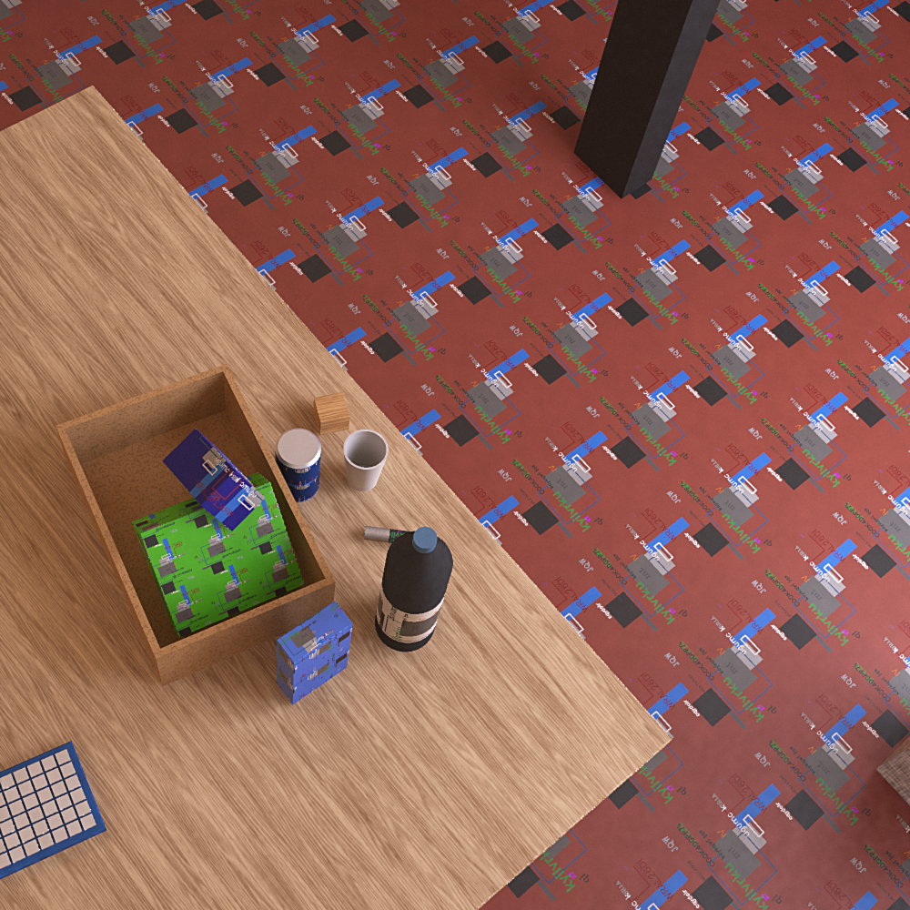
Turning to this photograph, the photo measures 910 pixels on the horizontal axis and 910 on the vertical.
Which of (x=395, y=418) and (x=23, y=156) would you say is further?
(x=395, y=418)

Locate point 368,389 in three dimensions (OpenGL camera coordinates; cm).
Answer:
(-18.3, 13.9, -284.5)

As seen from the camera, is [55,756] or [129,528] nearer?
[55,756]

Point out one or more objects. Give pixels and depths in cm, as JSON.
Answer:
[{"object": "box", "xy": [213, 480], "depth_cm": 182.0}, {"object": "block", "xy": [331, 413], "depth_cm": 206.1}]

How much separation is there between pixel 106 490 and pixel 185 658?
321 millimetres

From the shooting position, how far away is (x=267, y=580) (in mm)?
1897

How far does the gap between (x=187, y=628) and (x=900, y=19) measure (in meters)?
2.660

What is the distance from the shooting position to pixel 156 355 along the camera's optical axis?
2120mm

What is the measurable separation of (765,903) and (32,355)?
5.247 ft

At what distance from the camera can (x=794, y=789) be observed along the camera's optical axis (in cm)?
255.4

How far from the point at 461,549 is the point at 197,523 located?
41.2 centimetres

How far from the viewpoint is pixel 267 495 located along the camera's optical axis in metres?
1.871

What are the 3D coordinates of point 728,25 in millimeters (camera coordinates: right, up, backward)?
(701, 1102, -3457)

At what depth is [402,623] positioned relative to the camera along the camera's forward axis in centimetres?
184.5

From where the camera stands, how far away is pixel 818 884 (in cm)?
247.6

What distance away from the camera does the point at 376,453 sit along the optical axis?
2030mm

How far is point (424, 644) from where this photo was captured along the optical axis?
1949mm

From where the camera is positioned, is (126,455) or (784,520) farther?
(784,520)
